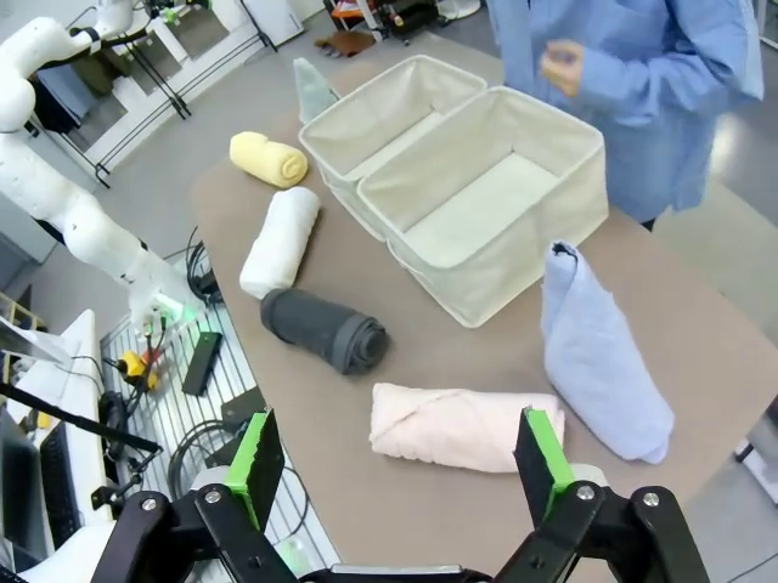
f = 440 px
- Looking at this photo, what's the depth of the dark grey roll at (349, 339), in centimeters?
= 55.5
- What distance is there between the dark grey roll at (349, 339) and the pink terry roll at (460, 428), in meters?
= 0.187
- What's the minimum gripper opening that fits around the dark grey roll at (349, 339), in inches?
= 2.9
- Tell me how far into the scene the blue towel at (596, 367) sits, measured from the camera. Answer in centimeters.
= 40.3
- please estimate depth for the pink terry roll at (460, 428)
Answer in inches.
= 17.5
